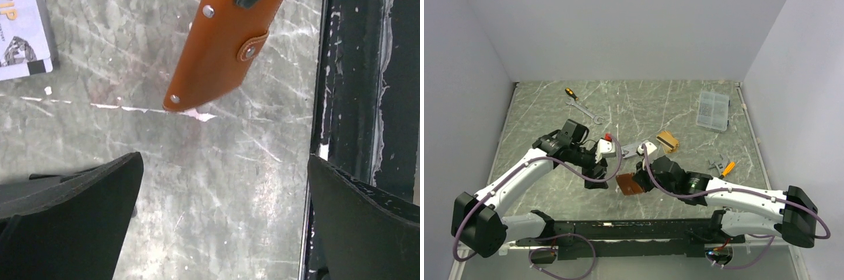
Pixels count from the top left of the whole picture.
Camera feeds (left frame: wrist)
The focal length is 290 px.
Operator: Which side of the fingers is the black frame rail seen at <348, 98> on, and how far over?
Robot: Right 5.0 inches
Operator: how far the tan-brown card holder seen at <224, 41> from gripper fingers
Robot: ~3.1 inches
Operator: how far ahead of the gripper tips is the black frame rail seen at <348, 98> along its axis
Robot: ~5.6 inches
